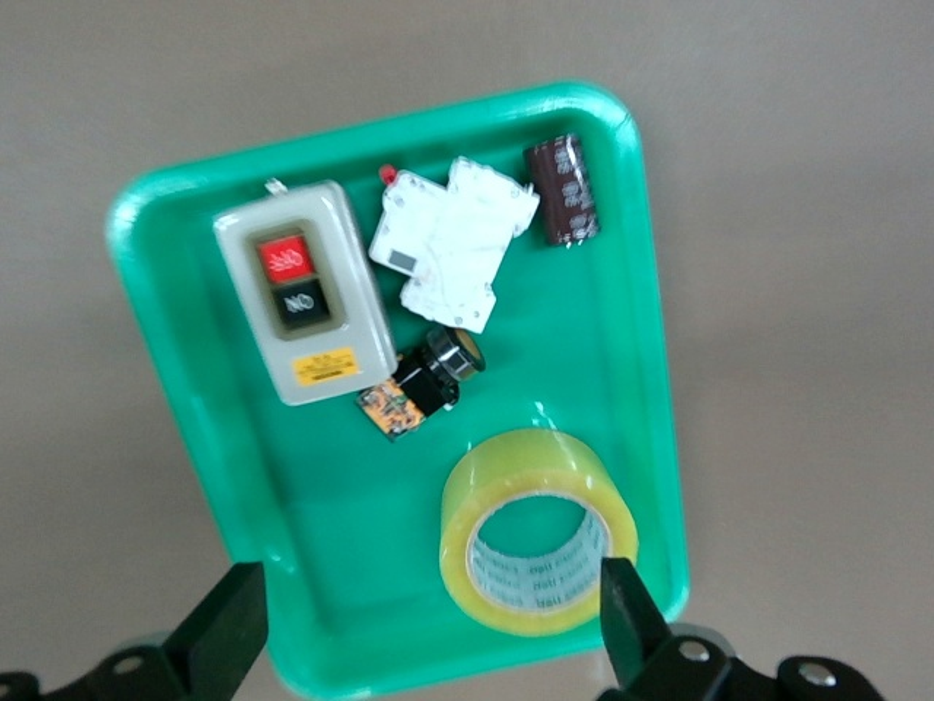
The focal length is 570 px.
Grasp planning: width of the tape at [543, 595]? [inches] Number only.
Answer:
4.2
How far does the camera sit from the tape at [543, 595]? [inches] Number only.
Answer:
13.4
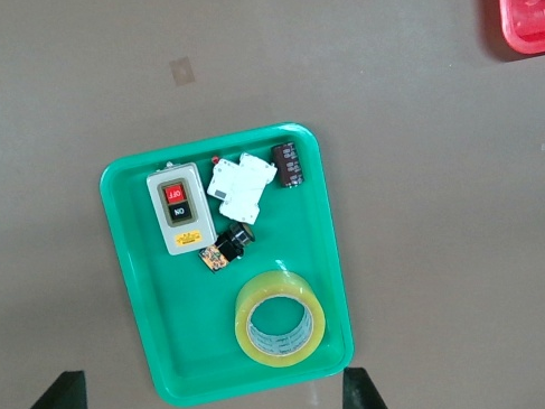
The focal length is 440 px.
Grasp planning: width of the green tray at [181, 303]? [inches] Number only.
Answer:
10.2
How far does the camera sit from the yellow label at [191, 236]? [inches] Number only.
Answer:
19.8
